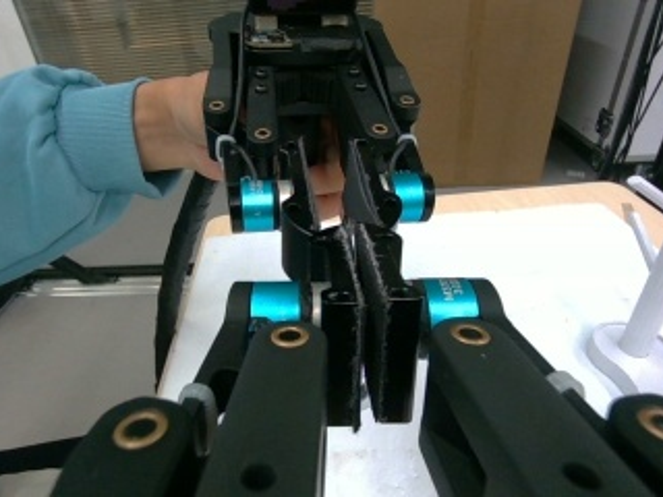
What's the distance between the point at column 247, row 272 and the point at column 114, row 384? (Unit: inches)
37.6

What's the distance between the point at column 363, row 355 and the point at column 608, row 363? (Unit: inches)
13.8

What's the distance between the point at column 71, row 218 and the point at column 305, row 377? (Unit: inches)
11.7

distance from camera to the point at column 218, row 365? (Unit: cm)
7.5

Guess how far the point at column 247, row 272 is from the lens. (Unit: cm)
51.0

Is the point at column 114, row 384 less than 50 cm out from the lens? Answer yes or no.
No

